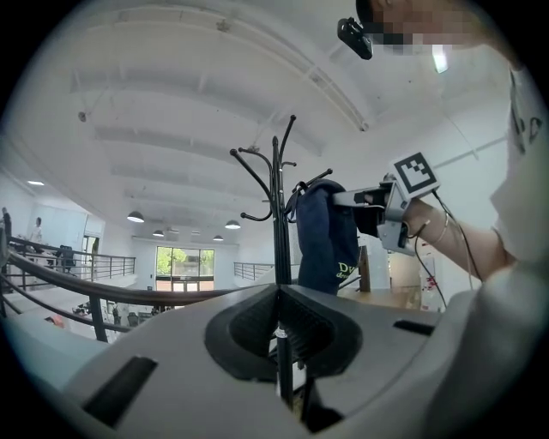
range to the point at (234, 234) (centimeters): 663.9
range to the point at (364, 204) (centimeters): 20.4
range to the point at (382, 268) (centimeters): 306.5
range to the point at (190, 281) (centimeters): 531.9
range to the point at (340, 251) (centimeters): 24.1
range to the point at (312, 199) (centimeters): 26.1
